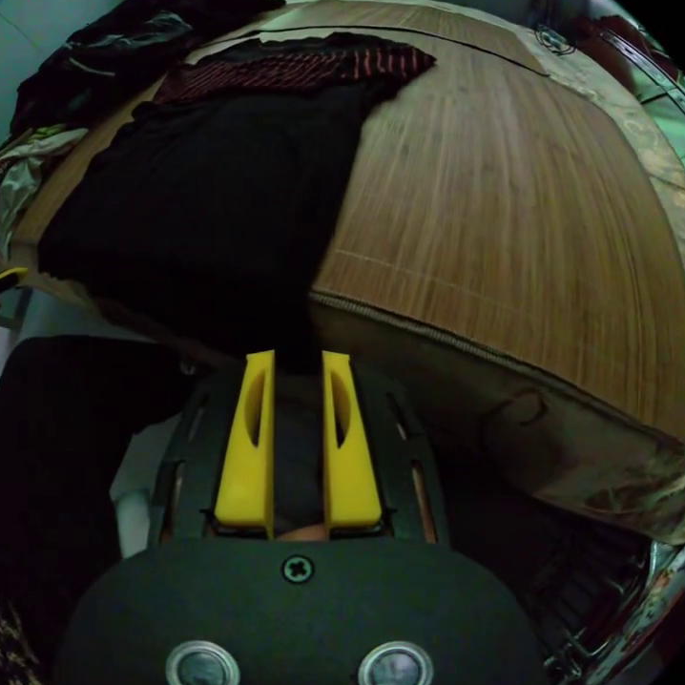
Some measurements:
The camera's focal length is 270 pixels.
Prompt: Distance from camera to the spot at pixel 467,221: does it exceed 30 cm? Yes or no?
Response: no

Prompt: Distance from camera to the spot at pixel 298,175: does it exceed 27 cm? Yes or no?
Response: no

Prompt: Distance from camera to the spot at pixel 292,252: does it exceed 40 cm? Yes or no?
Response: no

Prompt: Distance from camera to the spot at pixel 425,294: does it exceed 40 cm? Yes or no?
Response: no

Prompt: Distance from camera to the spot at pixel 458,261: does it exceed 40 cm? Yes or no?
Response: no

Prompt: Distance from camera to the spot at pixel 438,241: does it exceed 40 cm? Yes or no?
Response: no

